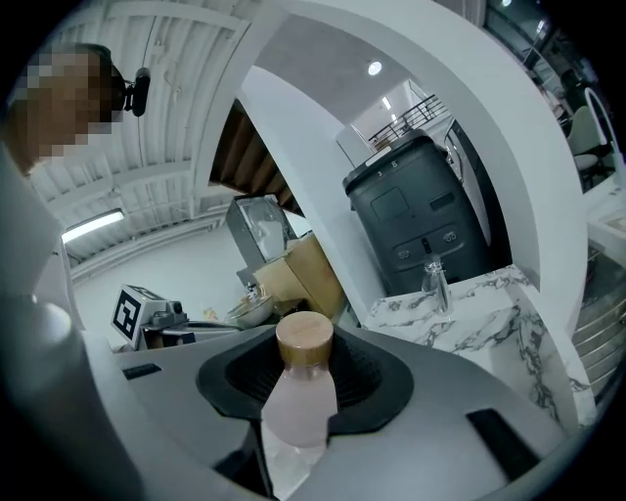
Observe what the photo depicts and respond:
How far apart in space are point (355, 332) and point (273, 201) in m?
1.93

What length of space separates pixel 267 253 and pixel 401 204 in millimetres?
1288

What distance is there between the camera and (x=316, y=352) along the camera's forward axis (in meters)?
0.08

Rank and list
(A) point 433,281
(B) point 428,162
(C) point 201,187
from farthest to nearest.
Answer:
(C) point 201,187
(B) point 428,162
(A) point 433,281

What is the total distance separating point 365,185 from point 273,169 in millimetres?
1794

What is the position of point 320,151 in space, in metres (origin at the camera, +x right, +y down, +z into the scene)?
(0.080, -0.904, 1.182)

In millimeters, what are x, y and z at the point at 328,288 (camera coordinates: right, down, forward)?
(101, 221, 876)

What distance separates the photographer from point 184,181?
172.3 centimetres

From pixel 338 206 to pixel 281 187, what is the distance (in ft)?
5.44

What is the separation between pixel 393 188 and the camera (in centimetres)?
61.2

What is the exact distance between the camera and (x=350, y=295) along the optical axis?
34.58 inches

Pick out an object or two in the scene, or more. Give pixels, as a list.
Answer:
- bottle [295, 395]

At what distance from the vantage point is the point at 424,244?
1.968 ft

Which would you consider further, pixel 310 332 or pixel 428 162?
pixel 428 162

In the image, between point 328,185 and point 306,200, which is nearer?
point 306,200

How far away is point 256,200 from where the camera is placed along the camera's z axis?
5.453 feet

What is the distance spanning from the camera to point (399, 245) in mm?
679

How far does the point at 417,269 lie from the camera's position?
649 mm
